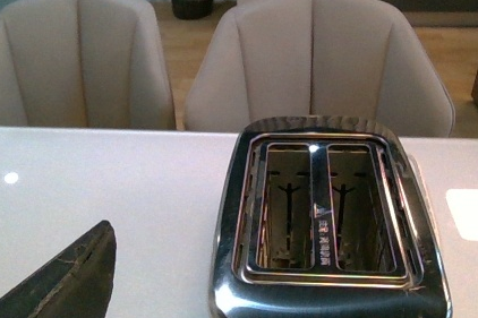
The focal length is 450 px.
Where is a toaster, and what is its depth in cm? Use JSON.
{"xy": [329, 300], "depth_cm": 26.8}
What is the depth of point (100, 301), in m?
0.091
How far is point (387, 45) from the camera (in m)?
0.882
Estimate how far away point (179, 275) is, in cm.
52.6
